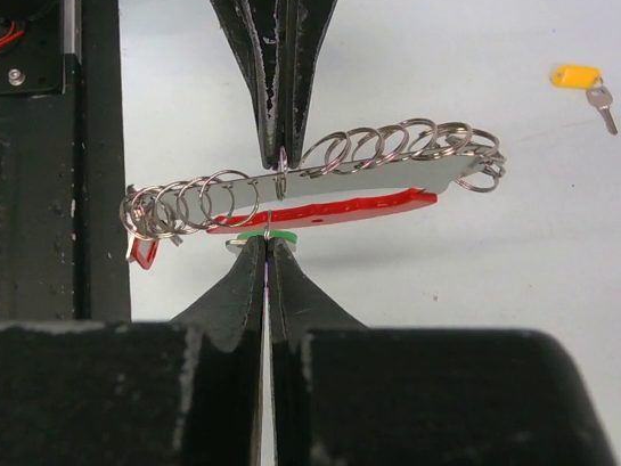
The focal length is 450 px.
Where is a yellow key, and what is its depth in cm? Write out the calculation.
Location: (582, 78)
Opposite edges: (552, 74), (600, 79)
Size in pixels = sqrt((600 - 552)^2 + (79 - 74)^2) = 48 px
True size: about 4.9 cm
Depth = focal length * true size / size in pixels = 450 * 4.9 / 48 = 45.9 cm
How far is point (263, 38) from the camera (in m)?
0.130
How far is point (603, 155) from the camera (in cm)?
43.1
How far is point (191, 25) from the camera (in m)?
0.437
